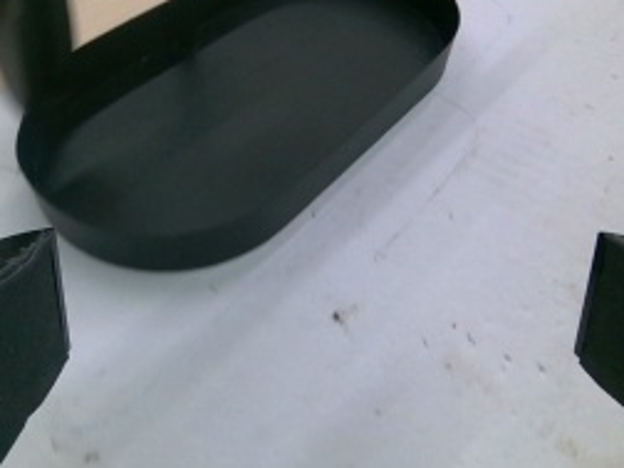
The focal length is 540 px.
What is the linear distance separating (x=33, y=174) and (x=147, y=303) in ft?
0.300

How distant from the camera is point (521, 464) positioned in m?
0.215

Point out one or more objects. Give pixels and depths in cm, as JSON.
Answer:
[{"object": "tray", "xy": [238, 112], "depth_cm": 31.5}]

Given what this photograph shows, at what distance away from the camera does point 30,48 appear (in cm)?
23.9

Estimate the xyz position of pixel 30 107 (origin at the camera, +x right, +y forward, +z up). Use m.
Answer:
(-0.142, 0.258, 0.064)

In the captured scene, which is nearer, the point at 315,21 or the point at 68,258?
the point at 68,258

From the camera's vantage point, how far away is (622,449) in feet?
0.729

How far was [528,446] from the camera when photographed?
0.219 metres

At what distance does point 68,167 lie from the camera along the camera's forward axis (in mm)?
276

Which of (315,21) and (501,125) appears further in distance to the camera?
(315,21)

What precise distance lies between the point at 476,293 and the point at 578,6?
291 mm

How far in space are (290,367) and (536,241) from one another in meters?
0.143

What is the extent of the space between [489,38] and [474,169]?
0.134 meters

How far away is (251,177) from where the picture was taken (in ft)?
0.940

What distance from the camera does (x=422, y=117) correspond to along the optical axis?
1.081 feet

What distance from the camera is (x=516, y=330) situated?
24.9 cm

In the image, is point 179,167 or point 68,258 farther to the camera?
point 179,167

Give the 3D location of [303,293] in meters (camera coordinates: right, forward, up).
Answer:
(-0.005, 0.249, -0.027)
